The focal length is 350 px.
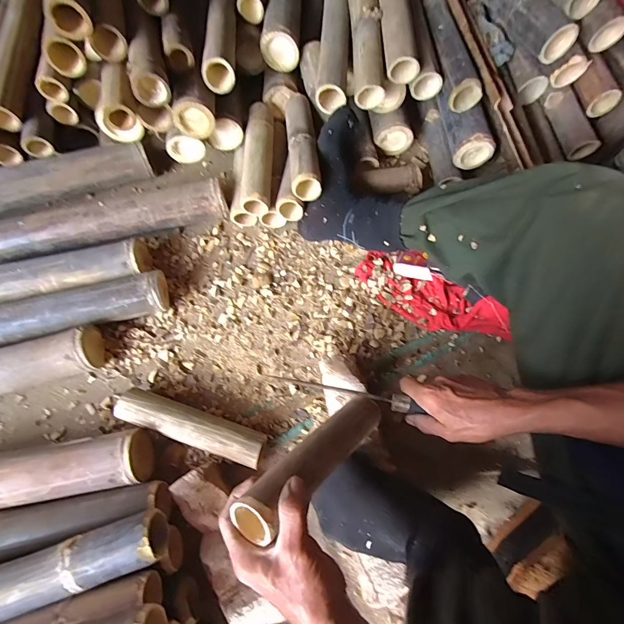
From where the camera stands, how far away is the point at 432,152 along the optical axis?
2.381 feet

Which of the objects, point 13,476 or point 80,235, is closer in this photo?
point 13,476

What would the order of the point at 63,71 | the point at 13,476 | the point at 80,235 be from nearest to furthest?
1. the point at 13,476
2. the point at 63,71
3. the point at 80,235

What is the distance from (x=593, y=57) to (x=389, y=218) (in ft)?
1.593

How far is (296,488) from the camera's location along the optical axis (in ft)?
1.151

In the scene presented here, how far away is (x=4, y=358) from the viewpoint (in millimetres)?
559

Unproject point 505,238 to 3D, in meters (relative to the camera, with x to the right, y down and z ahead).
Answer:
(0.264, -0.100, 0.478)

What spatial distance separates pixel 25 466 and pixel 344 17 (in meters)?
0.922

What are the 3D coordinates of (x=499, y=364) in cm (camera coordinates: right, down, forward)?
(32.2, 9.1, 60.1)

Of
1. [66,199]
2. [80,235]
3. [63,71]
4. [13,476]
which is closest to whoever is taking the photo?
[13,476]

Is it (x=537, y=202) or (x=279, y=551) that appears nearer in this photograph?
(x=279, y=551)

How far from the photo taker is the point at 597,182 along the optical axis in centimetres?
41.5

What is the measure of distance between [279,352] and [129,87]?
49.3 centimetres

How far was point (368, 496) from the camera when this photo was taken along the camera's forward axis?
452 mm

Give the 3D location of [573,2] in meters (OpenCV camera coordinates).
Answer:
(0.433, -0.512, 0.579)

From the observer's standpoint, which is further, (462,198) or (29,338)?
(29,338)

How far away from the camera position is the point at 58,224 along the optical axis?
638 millimetres

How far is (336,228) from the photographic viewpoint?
644mm

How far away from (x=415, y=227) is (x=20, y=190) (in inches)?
28.83

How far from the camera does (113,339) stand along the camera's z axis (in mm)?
626

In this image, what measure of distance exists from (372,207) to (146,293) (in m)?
0.409

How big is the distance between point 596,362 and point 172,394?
603 millimetres

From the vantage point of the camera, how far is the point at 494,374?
0.594 meters
